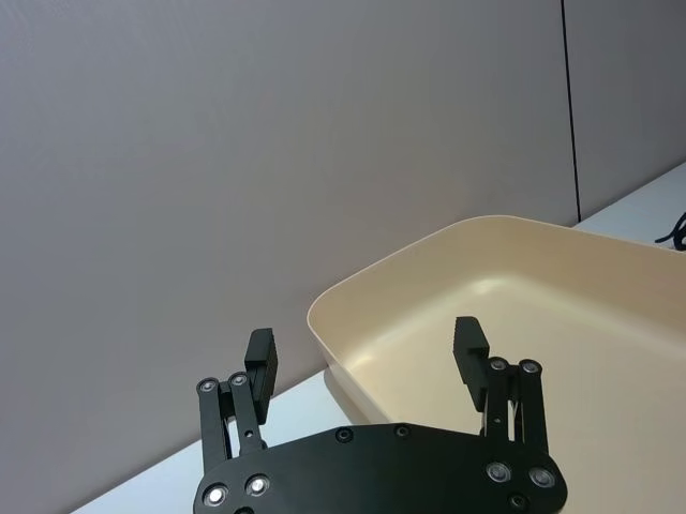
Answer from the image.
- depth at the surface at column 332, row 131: 14.3 in
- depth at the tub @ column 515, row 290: 17.4 in
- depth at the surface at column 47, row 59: 10.1 in
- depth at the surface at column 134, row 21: 10.7 in
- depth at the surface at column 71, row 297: 11.8 in
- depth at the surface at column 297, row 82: 13.2 in
